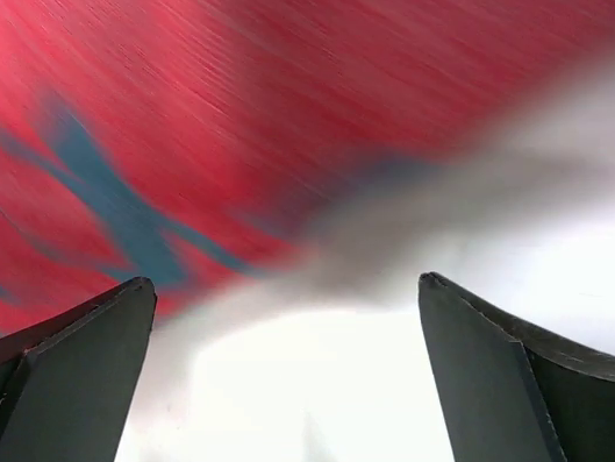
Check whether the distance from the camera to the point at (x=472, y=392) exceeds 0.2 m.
no
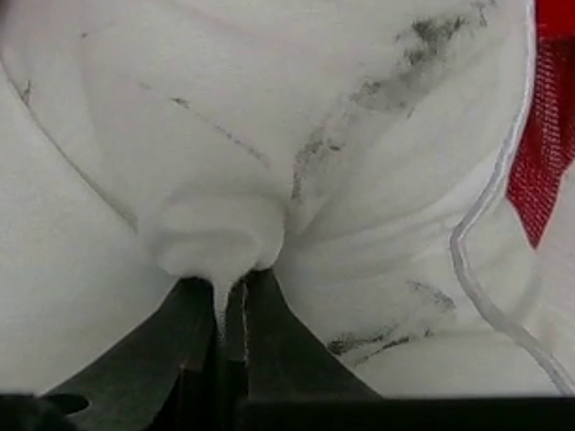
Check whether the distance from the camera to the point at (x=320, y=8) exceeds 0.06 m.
yes
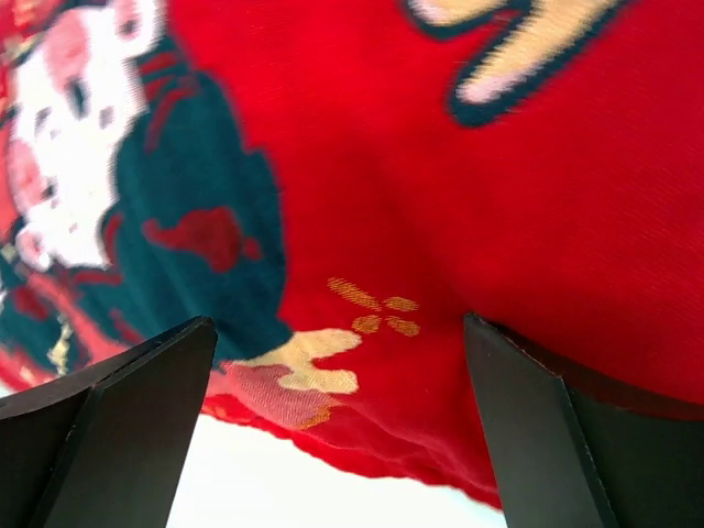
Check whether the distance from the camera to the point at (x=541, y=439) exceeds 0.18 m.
no
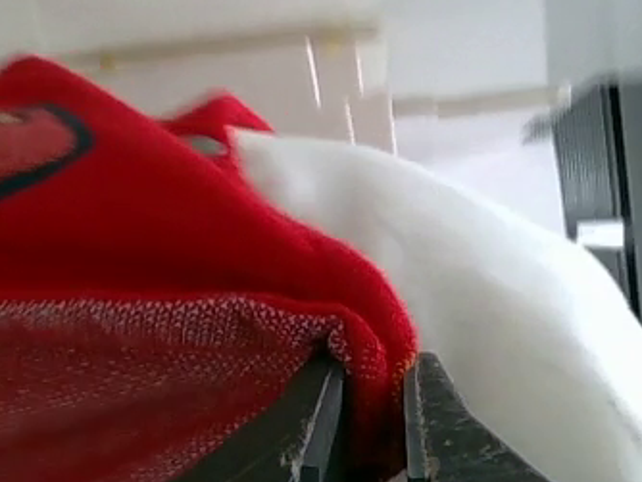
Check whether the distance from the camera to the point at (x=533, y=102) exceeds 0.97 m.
yes
